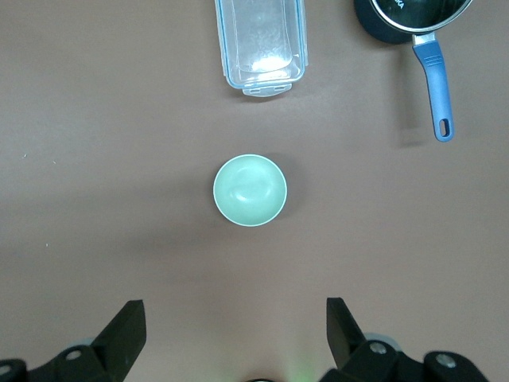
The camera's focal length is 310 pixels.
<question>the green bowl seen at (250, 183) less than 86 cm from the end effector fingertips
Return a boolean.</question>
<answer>True</answer>
